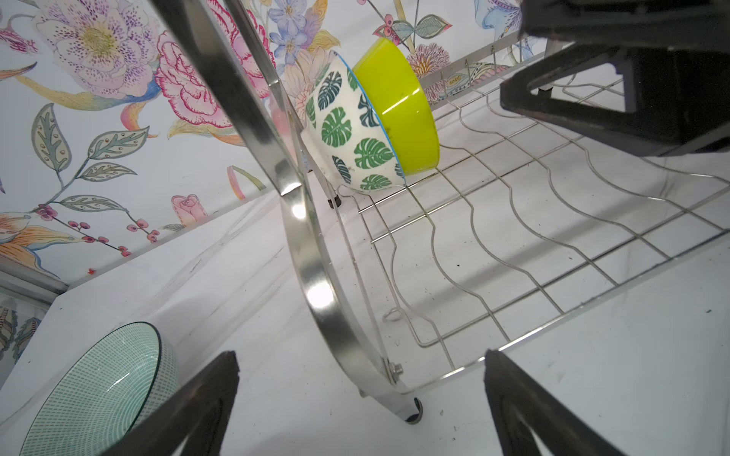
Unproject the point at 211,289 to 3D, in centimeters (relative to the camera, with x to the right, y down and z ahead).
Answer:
(-18.6, 7.8, 31.8)

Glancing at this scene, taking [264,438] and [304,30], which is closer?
[264,438]

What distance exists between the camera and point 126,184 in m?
0.393

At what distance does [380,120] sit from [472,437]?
0.679ft

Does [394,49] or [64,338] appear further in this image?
[64,338]

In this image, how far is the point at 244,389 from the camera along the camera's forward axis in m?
0.229

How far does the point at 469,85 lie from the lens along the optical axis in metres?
0.448

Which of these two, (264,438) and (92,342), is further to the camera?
(92,342)

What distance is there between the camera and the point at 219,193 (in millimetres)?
443

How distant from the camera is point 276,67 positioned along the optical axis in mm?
361

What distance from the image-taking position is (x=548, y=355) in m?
0.177

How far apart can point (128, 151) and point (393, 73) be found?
1.324 feet

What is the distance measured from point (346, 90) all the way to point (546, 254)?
204 mm

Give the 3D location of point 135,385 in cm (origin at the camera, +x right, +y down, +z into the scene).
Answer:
(-21.3, 14.4, 24.2)

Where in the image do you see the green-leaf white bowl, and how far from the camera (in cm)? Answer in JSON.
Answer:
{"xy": [347, 134], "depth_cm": 18.1}

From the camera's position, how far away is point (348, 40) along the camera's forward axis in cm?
36.6

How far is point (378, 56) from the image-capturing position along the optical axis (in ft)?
0.630

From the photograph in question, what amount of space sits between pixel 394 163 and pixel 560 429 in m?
0.155
